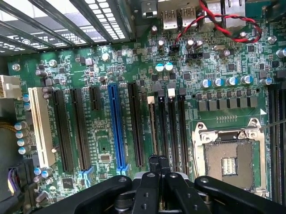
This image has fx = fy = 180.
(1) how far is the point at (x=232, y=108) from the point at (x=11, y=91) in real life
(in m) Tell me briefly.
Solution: Close to 0.225 m.
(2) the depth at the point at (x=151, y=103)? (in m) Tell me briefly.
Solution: 0.168 m, roughly.
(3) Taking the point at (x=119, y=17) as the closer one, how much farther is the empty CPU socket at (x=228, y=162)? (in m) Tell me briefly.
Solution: The empty CPU socket at (x=228, y=162) is 0.064 m farther back.
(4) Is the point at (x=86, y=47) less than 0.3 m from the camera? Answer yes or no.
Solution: Yes.
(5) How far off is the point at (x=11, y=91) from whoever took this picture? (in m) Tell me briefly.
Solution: It's roughly 0.178 m from the lens.
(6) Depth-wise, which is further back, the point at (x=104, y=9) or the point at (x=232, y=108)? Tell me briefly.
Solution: I think the point at (x=232, y=108).
